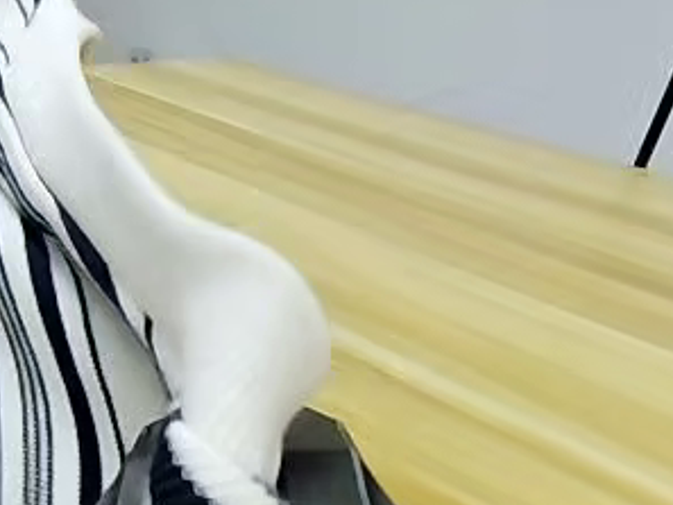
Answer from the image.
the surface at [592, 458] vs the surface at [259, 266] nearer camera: surface at [259, 266]
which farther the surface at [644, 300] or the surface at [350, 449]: surface at [644, 300]
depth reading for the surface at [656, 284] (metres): 0.501
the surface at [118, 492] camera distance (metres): 0.063
